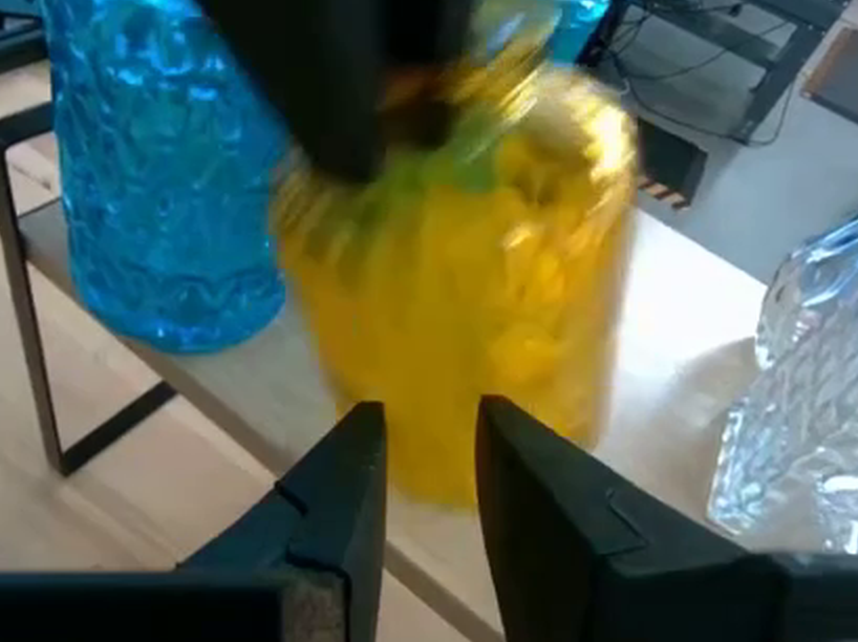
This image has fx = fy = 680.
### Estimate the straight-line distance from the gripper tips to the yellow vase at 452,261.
Roughly 1.2 in.

